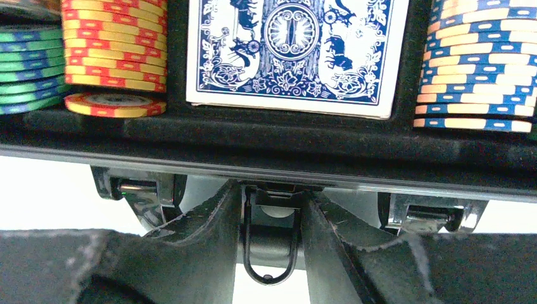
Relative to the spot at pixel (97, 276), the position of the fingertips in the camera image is higher.
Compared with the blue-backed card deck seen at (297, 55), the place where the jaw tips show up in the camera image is lower.
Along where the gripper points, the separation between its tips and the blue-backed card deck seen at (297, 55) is 0.6 inches.
